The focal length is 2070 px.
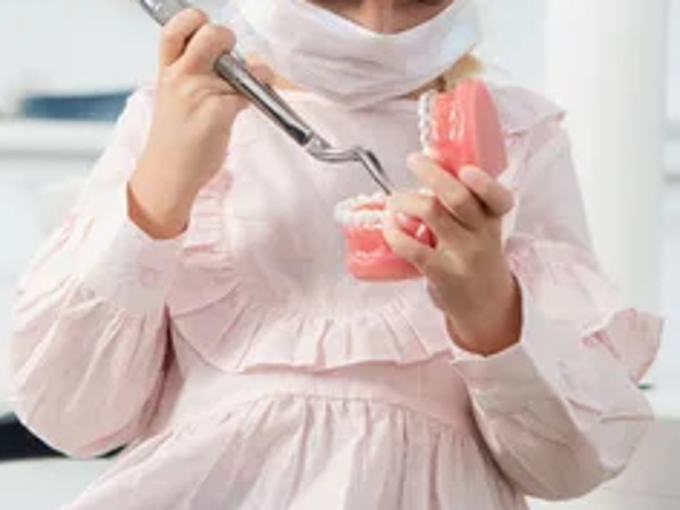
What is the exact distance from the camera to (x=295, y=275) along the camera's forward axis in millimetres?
1132

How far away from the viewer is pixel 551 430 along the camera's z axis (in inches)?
41.2

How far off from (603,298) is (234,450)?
0.69 ft

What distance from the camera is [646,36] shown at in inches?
57.5

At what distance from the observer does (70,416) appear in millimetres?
1112

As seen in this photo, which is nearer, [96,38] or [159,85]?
[159,85]

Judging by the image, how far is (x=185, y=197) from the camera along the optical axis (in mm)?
1046

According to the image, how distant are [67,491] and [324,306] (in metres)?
2.08

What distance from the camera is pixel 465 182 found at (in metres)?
0.94

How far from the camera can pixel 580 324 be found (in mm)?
1097

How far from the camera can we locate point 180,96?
3.38 feet

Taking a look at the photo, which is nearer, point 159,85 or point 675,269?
point 159,85

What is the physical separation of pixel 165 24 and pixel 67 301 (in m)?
0.15

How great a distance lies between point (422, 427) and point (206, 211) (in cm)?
17

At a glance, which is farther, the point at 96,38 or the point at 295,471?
the point at 96,38

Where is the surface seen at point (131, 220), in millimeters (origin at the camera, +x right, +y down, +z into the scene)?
(-107, -18, 1059)

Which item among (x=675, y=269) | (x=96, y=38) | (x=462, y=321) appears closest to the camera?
(x=462, y=321)

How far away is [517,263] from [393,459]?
0.14 metres

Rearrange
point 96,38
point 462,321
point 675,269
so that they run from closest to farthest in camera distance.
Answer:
point 462,321 → point 675,269 → point 96,38

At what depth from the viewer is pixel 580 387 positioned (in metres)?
1.06

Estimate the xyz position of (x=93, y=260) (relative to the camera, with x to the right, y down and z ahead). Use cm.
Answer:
(-13, 0, 106)

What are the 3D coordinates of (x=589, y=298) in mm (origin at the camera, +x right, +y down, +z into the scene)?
(132, 23, 1111)

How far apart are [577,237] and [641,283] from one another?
0.33 m
